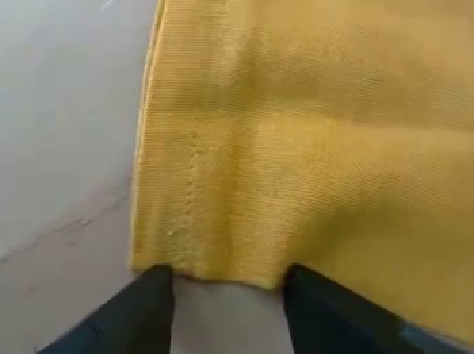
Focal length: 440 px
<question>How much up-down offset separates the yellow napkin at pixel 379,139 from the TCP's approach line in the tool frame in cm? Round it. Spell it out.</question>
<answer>up four centimetres</answer>
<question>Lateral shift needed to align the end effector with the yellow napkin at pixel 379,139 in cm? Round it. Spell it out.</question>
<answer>right three centimetres</answer>
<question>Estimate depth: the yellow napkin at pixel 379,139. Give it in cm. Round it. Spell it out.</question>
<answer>ten centimetres</answer>
